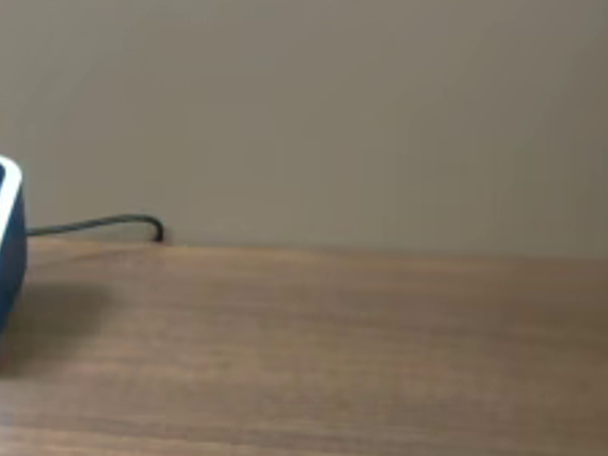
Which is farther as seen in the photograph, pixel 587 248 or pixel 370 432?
pixel 587 248

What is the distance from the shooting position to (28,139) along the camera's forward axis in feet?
2.028

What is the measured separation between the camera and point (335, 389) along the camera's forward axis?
0.469m

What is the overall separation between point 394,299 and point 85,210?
0.237 metres

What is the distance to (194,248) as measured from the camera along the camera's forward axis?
2.071 feet

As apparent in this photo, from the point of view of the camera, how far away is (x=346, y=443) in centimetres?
42.2

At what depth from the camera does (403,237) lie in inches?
25.07

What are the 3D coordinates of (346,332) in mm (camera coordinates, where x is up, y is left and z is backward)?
(-63, -25, -528)

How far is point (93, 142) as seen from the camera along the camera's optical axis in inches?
24.30

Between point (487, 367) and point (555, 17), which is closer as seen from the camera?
point (487, 367)

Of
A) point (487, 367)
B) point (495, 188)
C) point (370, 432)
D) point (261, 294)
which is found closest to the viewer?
point (370, 432)

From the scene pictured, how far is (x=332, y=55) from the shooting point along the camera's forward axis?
58.6 cm

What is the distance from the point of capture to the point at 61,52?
0.593 metres

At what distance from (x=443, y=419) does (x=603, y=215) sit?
24.9 cm

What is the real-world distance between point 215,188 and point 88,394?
215 millimetres

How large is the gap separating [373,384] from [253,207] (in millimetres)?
201

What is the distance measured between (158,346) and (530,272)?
10.55 inches

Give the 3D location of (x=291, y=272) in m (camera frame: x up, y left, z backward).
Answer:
(-0.031, 0.009, -0.603)

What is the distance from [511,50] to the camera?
1.905 feet

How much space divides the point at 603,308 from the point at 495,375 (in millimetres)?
121

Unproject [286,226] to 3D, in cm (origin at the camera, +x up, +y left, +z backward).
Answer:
(0.0, 1.3, -63.8)

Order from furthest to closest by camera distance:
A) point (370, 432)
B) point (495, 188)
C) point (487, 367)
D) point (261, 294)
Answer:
point (495, 188)
point (261, 294)
point (487, 367)
point (370, 432)

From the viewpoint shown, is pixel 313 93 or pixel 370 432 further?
pixel 313 93
